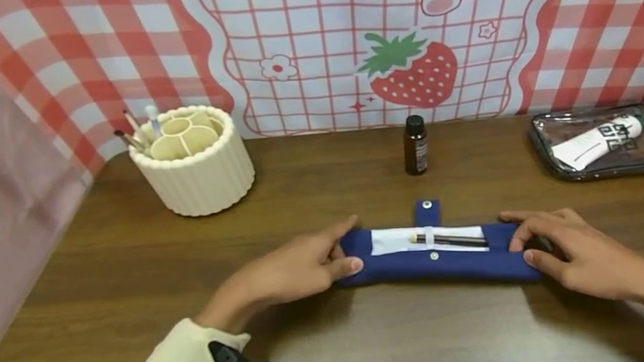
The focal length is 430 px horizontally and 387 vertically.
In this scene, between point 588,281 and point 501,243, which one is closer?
point 588,281

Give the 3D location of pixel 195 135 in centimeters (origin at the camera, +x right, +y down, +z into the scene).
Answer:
(-15.0, -6.2, 54.4)

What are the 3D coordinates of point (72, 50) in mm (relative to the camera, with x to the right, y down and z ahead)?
(-306, -182, 570)

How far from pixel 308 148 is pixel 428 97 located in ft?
0.672

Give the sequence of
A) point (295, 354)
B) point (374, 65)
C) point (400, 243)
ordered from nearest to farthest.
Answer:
1. point (295, 354)
2. point (400, 243)
3. point (374, 65)

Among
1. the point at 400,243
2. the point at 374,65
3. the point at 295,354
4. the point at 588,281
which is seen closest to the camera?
the point at 588,281

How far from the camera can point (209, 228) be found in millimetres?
590

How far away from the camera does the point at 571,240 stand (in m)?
0.403

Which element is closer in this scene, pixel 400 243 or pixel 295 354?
pixel 295 354

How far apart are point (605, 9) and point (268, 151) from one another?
1.779 feet

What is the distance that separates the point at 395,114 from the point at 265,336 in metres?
0.385

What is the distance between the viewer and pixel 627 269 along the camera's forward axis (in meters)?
0.359

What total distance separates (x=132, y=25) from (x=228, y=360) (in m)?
0.430

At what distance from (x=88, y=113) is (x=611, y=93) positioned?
801 mm

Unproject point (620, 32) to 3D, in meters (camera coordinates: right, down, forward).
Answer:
(0.434, -0.240, 0.550)

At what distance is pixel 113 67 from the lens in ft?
1.952

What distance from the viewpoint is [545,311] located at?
439 millimetres

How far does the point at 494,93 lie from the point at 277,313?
472 millimetres

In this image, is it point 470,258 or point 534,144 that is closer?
point 470,258

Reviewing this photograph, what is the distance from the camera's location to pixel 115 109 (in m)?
0.658

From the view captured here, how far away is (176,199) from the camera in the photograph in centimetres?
57.4

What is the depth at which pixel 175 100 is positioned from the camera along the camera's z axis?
64.3 centimetres

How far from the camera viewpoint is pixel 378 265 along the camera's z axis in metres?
0.482
